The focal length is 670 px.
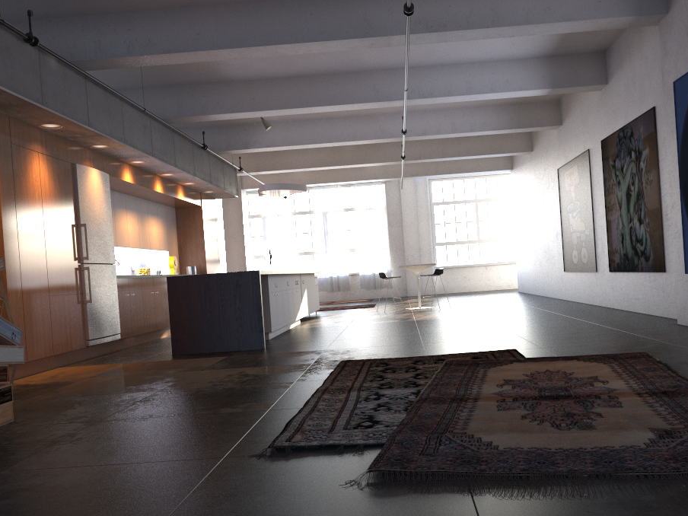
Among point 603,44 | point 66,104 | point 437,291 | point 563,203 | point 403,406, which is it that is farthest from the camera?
point 437,291

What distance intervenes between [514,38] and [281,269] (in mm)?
13683

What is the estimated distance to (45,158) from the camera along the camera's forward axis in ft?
25.9

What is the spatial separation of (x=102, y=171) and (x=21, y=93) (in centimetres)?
269

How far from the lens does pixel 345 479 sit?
2711 mm

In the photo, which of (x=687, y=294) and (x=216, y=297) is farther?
(x=216, y=297)

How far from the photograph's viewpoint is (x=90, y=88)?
8096 millimetres

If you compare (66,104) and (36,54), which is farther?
(66,104)

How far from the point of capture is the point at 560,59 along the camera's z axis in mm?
10299

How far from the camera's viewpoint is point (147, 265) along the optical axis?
12880 mm

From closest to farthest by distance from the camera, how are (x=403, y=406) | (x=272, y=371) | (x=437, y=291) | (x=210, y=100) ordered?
(x=403, y=406) < (x=272, y=371) < (x=210, y=100) < (x=437, y=291)

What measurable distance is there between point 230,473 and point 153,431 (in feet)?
3.88

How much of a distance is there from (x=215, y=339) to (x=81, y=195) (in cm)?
247

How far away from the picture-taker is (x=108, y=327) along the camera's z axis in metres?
9.00

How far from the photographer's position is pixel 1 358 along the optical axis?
463 centimetres

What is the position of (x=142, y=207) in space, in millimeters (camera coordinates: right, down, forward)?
(-3572, -894, 12239)

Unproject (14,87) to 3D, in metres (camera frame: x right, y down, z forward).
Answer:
(-3.04, -1.57, 6.46)

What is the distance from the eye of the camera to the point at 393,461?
2789mm

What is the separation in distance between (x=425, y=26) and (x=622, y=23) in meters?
2.26

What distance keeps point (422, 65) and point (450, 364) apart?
6.21 m

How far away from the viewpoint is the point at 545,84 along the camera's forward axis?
10.3 metres

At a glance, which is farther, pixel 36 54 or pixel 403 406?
pixel 36 54

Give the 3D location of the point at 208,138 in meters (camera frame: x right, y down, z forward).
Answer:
(-2.70, -2.39, 13.71)
